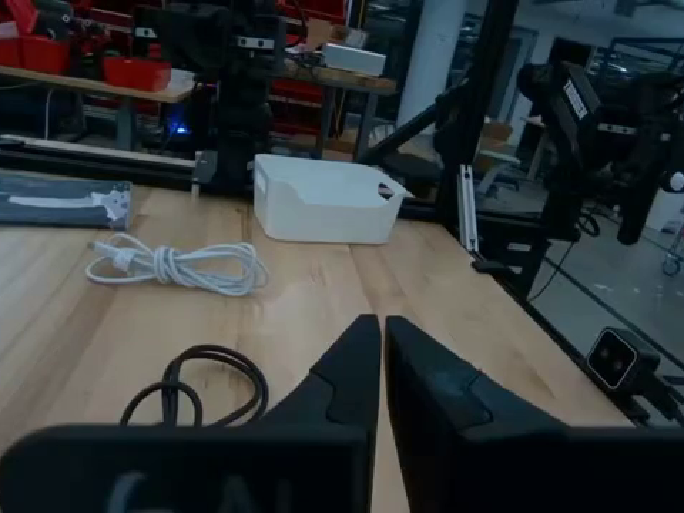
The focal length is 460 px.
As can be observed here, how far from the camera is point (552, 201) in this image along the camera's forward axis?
33.44 inches

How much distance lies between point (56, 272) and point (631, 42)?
200.07 inches

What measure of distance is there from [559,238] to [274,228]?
562 mm

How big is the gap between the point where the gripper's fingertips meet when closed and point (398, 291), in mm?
429

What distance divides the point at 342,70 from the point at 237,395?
2.191 meters

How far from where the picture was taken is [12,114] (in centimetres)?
256.7

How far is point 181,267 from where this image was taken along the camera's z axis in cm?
46.6

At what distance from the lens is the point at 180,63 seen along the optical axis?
0.492 metres

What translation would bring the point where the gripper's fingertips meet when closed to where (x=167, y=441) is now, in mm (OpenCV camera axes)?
(-24, -6, -74)

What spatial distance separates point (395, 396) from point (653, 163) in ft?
2.312

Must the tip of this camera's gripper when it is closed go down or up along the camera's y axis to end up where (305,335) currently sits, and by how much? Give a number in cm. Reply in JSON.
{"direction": "down", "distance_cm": 5.1}

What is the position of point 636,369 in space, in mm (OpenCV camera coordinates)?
(254, 98, 391)

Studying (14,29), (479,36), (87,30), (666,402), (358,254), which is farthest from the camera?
(87,30)

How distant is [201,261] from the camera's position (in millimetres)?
509

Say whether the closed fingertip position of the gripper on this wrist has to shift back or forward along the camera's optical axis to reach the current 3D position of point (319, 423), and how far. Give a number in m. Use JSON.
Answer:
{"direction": "back", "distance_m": 0.051}

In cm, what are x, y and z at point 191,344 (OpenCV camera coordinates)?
(-12.2, 7.1, 37.6)

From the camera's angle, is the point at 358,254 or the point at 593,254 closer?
the point at 358,254

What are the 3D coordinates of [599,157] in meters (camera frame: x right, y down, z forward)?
(0.413, -0.159, 0.733)

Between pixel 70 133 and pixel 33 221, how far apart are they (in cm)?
280.6

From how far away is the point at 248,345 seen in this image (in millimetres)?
387

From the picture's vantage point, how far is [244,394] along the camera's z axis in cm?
33.5

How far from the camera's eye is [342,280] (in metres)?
0.535

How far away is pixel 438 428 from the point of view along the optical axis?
0.068 metres

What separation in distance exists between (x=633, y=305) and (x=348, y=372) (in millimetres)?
3366

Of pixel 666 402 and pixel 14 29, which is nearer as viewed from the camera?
pixel 666 402

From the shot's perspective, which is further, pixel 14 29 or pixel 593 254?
pixel 593 254

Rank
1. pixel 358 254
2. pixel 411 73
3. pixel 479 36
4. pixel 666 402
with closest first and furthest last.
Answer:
pixel 666 402 < pixel 358 254 < pixel 479 36 < pixel 411 73
